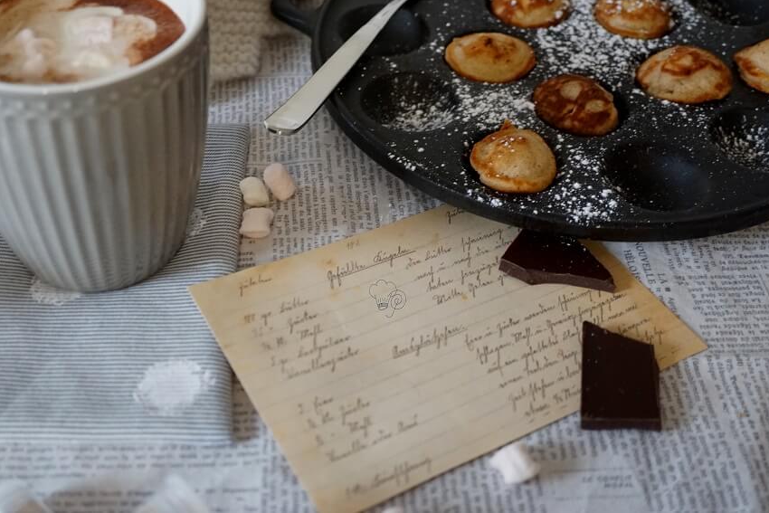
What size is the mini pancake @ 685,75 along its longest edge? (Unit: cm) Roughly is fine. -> 4 cm
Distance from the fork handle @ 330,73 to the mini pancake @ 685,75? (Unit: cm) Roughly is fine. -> 15 cm
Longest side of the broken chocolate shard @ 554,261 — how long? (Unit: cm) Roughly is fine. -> 4 cm
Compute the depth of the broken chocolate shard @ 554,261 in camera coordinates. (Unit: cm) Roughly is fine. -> 46 cm
